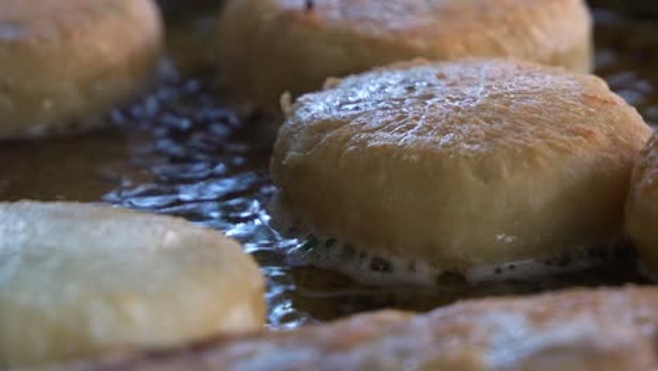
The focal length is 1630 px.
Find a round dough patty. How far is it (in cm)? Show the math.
Position in the image: (460, 163)
Opposite edges: (272, 166), (631, 160)
Span in pixels = sqrt((631 - 272)^2 + (166 - 160)^2) = 359 px
Physical span ≈ 7.7 cm
Depth = focal length * physical span / span in pixels = 1630 * 7.7 / 359 = 35.0 cm
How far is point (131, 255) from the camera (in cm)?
29.9
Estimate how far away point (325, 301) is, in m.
0.338
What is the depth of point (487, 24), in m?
0.424
